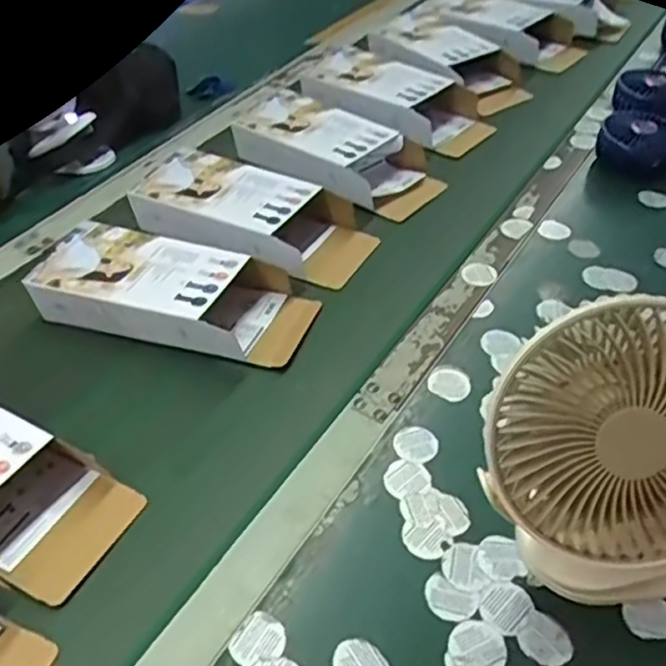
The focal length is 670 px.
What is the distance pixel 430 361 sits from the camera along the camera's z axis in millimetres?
557

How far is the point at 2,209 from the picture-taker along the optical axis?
758 millimetres

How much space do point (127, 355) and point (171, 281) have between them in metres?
0.09

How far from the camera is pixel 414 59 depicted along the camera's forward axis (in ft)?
2.68

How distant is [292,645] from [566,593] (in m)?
0.17

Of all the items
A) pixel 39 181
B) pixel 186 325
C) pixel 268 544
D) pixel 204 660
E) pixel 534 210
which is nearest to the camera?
pixel 204 660

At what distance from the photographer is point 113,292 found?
568 mm

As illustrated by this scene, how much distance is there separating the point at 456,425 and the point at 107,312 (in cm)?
30.8

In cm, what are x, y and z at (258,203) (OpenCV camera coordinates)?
(-7.2, -12.5, 64.6)

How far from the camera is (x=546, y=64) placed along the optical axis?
0.86 m

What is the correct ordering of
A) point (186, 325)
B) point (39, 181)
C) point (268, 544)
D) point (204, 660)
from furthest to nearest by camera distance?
point (39, 181), point (186, 325), point (268, 544), point (204, 660)

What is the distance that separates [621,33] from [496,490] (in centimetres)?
70.1

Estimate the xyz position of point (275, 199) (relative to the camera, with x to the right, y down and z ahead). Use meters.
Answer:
(-0.055, -0.129, 0.650)

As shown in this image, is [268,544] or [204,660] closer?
[204,660]

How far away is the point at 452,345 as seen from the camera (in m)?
0.58

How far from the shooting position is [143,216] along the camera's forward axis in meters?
0.69

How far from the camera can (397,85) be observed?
771 mm

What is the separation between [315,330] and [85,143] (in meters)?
0.41

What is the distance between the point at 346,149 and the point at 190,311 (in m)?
0.26

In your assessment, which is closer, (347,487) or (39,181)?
(347,487)

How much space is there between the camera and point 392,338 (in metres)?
0.58

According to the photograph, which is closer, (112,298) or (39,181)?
(112,298)

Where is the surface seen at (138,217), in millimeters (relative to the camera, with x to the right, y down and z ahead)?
(-202, -120, 696)
